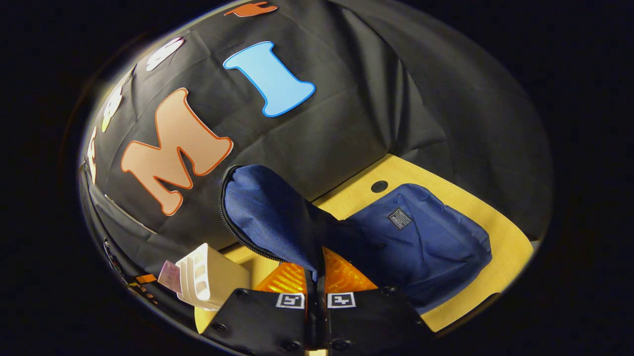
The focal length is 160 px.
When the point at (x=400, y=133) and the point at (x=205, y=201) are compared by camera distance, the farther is the point at (x=400, y=133).
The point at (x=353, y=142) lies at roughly 17.6 inches from the camera.
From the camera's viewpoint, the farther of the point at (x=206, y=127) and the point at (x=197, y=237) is the point at (x=197, y=237).
